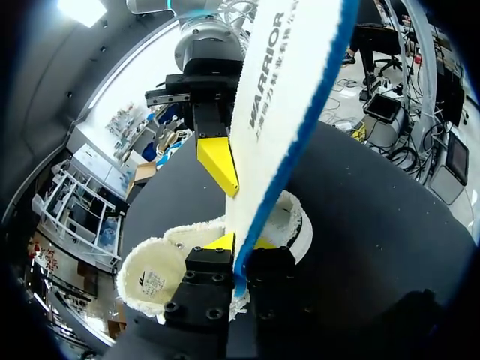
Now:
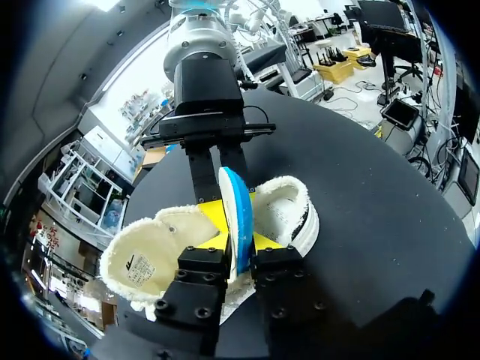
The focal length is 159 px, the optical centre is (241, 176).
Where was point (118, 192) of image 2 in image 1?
[111, 209]
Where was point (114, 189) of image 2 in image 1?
[107, 206]
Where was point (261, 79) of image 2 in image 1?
hidden
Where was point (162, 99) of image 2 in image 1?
[147, 113]
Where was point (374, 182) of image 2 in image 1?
[360, 187]
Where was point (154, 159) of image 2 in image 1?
[146, 174]
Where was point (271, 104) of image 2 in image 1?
hidden
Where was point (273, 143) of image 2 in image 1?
hidden
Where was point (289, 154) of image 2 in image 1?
hidden
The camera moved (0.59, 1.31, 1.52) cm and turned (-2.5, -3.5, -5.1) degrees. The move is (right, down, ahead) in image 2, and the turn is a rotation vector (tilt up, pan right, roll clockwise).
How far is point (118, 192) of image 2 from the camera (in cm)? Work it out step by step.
Match in image 1: (111, 209)
Lens distortion: too large to triangulate
Depth by eye ≈ 268.7 cm
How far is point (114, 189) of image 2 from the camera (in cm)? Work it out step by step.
Match in image 1: (107, 206)
Lens distortion: too large to triangulate
Depth by eye ≈ 262.6 cm
